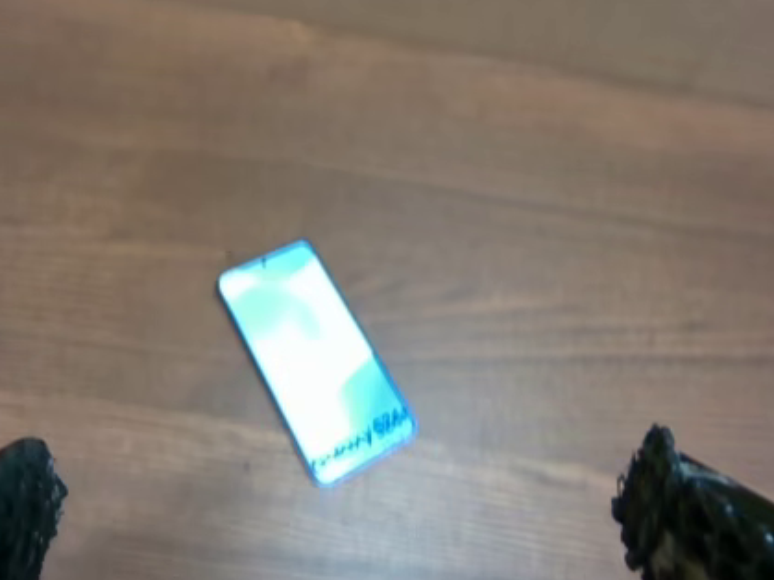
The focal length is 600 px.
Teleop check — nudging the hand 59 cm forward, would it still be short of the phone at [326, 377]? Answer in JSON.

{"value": false}

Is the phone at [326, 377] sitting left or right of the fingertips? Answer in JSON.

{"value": "left"}

